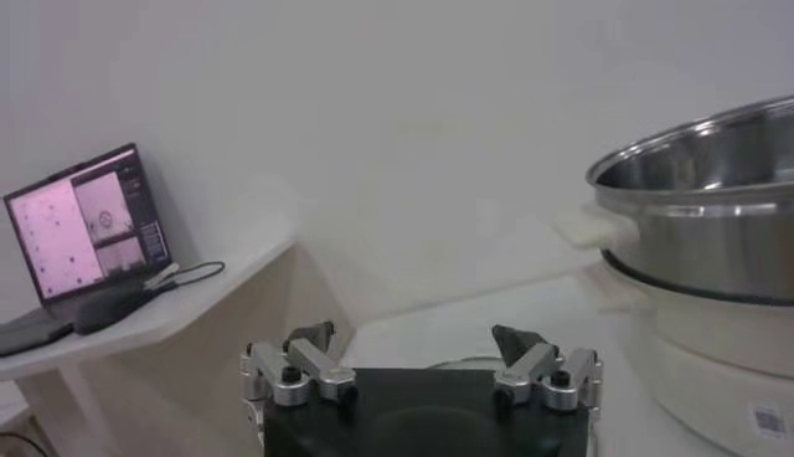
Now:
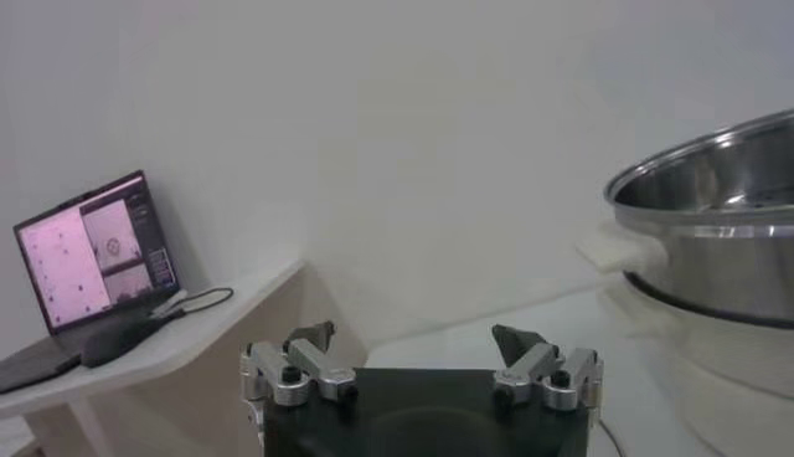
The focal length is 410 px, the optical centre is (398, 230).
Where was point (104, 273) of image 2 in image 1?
[96, 246]
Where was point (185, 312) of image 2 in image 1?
[177, 284]
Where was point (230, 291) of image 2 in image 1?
[221, 265]
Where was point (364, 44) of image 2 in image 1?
[359, 22]
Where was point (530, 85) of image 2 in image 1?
[523, 69]
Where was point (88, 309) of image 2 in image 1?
[80, 281]
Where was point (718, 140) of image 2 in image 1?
[698, 129]
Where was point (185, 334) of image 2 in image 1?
[177, 304]
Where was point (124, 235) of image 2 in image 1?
[116, 208]
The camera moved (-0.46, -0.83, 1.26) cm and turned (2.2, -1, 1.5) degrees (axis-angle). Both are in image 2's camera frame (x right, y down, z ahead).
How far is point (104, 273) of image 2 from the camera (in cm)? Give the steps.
In image 1: (96, 246)
Lens distortion: small
Corrected for the turn = (96, 246) rotated by (-2.2, 1, -1.5) degrees = (107, 269)
Shift in y = 269 - 273 = -4 px, too small to triangulate
Estimated depth ≈ 81.3 cm
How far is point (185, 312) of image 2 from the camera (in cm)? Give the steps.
In image 1: (177, 284)
Lens distortion: small
Corrected for the turn = (177, 284) rotated by (-2.2, 1, -1.5) degrees = (187, 305)
Shift in y = 305 - 312 = -7 px, too small to triangulate
Estimated depth ≈ 62.7 cm
